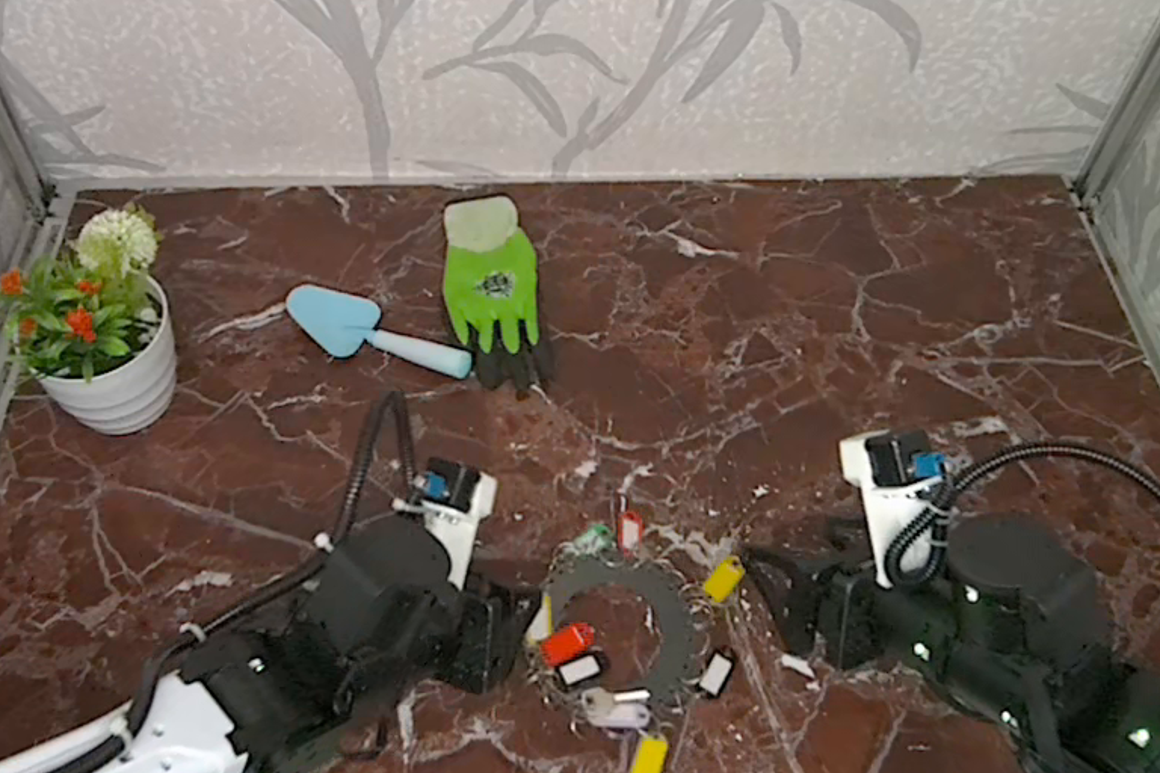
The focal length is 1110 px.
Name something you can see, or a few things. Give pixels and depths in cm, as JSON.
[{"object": "green work glove", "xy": [491, 274], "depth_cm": 113.6}, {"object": "potted flower plant", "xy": [89, 325], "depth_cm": 91.8}]
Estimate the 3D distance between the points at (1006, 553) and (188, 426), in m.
0.727
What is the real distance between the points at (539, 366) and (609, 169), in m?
0.291
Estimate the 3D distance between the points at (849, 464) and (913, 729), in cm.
30.1
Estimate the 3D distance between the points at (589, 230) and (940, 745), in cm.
59.0
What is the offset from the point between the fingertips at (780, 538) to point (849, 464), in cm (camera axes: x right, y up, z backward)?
2.5, 6.5, 8.0
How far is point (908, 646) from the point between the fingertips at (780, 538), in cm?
13.1
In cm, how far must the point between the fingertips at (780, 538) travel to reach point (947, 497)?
14.8
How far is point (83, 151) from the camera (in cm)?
123.4
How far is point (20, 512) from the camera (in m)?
0.984
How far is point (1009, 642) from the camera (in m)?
0.585
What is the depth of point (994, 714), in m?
0.621
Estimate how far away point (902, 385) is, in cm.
107.0
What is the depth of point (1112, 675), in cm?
60.2
